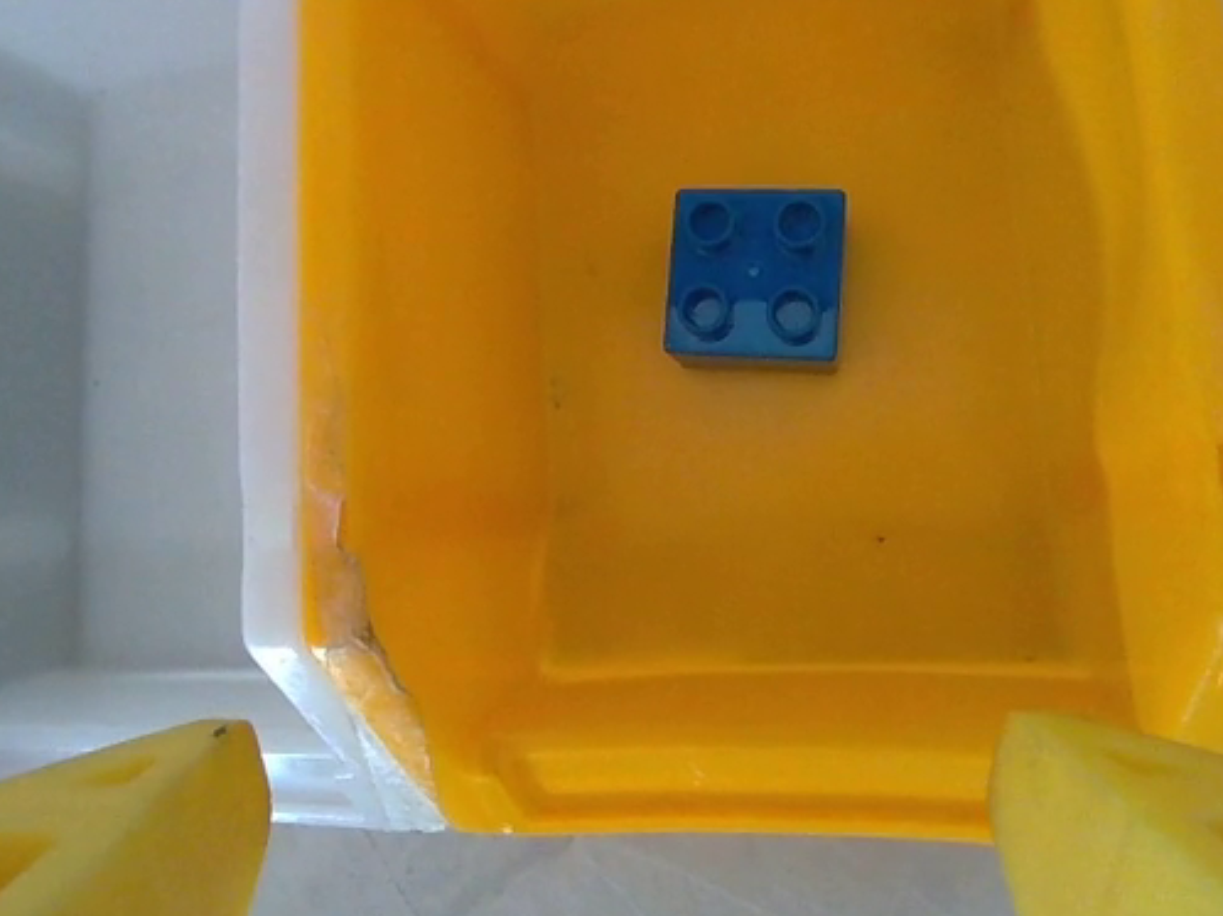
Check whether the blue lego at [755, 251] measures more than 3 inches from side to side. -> no
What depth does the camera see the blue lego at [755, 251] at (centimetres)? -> 17.7 centimetres
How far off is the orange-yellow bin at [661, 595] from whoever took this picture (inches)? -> 7.6 inches
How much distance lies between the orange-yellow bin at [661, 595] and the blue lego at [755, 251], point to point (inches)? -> 2.8 inches
